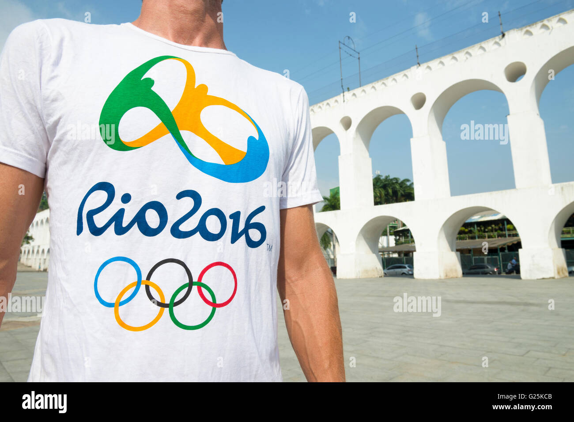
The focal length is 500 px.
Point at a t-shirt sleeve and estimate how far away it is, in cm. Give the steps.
Location: (300, 161)
Endpoints: (298, 206), (303, 89)
Apparent size = sqrt((303 - 298)^2 + (206 - 89)^2) = 117 px
Actual size ≈ 19.5 cm
Distance from the camera = focal length * actual size / apparent size = 500 * 19.5 / 117 = 83.3 cm
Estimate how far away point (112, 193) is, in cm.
62.7
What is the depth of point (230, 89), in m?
0.734
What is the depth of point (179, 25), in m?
0.755
